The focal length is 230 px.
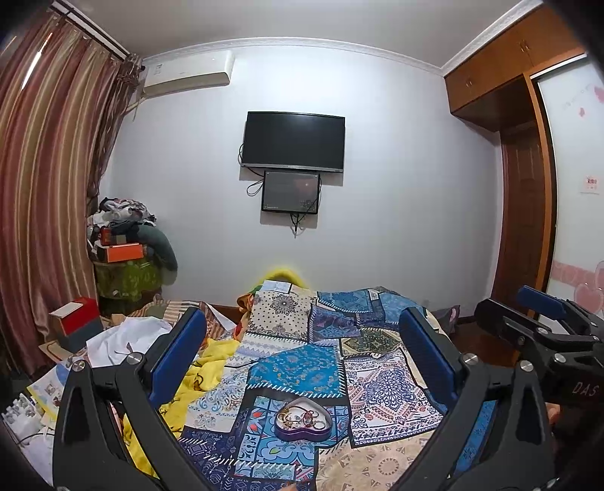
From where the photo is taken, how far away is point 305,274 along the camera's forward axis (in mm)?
1767

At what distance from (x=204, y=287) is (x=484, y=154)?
9.633ft

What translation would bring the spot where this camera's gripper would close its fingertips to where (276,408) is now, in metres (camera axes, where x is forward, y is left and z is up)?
(0.248, 0.054, -0.296)

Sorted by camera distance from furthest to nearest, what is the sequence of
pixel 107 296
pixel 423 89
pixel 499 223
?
1. pixel 499 223
2. pixel 423 89
3. pixel 107 296

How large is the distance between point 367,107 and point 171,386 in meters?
2.023

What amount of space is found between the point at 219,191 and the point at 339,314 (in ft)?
4.201

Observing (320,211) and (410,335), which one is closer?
(410,335)

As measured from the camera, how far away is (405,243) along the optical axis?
1.758 metres

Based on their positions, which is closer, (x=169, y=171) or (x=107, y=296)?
(x=107, y=296)

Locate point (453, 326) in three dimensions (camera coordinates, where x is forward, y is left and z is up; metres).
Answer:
(1.517, -1.225, -0.674)

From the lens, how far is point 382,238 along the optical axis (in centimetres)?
174.7

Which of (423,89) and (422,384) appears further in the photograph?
(423,89)

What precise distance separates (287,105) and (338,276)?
4.625 ft

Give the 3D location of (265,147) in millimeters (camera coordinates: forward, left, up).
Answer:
(1566, 268, 698)

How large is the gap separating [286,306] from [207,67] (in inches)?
74.82

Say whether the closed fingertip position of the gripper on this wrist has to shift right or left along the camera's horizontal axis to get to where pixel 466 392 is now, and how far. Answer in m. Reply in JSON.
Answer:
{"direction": "right", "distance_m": 0.056}

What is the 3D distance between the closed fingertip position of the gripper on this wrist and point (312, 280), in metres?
1.667

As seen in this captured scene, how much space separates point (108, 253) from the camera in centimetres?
110.9

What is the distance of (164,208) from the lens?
165.3 cm

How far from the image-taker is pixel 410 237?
69.01 inches

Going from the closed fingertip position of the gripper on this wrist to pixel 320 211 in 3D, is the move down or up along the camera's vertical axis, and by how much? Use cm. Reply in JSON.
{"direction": "up", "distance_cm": 27.0}

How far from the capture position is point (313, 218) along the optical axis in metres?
1.711

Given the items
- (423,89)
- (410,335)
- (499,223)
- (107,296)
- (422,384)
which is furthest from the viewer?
(499,223)

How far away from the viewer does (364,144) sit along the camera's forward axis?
5.420 ft

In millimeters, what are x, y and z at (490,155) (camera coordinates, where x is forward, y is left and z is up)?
(1695, -1963, 916)

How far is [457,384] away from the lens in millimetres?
63

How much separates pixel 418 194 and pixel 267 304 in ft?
4.979
